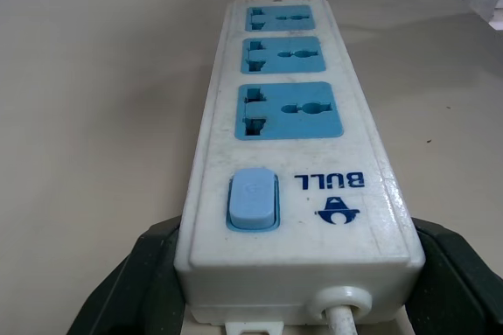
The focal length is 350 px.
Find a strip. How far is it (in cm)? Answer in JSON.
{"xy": [296, 154], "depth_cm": 9.8}
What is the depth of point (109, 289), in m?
0.066
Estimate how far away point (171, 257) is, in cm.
7.9
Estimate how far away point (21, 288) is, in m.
0.107
